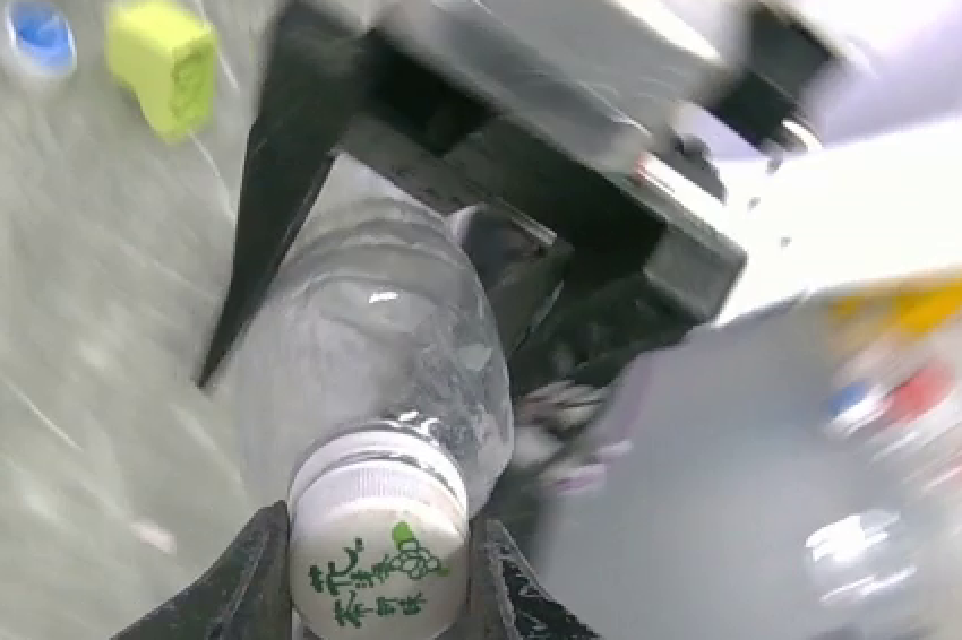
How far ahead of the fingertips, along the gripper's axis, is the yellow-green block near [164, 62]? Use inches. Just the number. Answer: 11.6
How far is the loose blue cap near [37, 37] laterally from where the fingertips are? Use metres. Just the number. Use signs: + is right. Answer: -0.170
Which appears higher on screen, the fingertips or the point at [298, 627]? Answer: the fingertips
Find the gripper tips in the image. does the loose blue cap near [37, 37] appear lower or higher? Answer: higher
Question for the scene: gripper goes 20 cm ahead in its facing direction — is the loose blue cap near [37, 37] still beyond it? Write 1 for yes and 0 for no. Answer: 1
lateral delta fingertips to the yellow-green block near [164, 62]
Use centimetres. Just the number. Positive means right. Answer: -11.6
